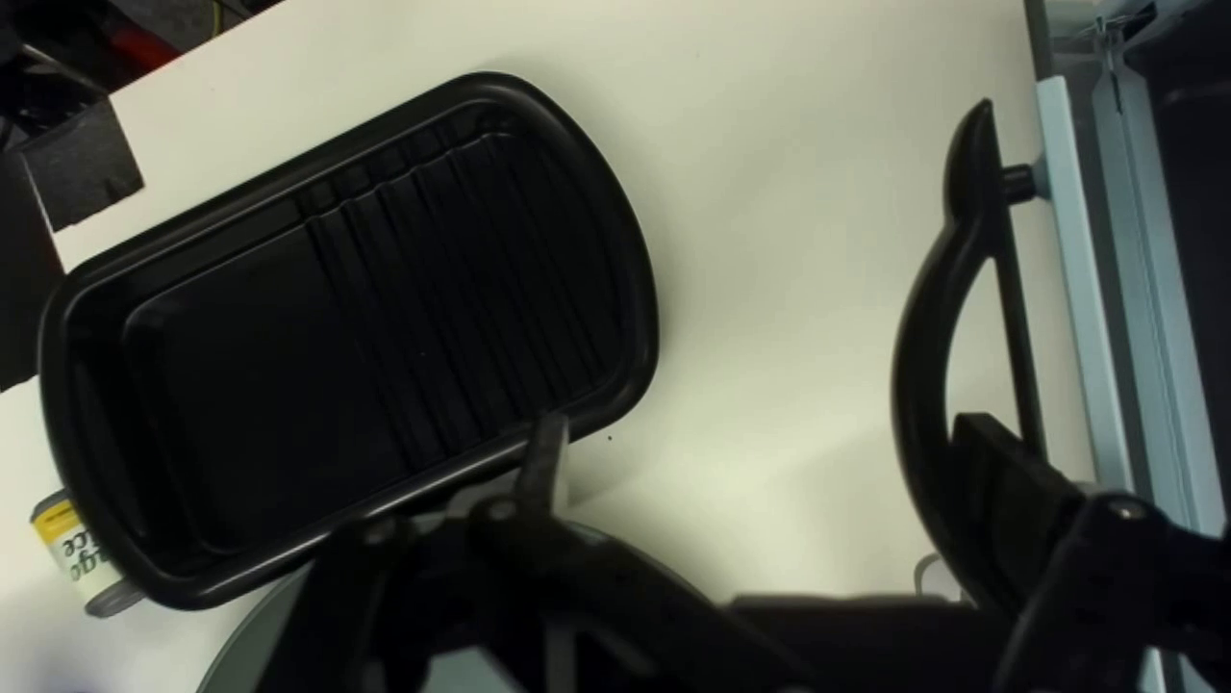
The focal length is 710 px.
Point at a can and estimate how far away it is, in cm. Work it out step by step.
Location: (88, 553)
Endpoints: (39, 502), (120, 611)
Span in pixels = sqrt((120 - 39)^2 + (611 - 502)^2) = 136 px
Real span: about 5.7 cm
Depth = focal length * real span / span in pixels = 710 * 5.7 / 136 = 29.8 cm
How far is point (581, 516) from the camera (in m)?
0.30
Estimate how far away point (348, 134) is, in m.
0.29
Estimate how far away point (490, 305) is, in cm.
30.8
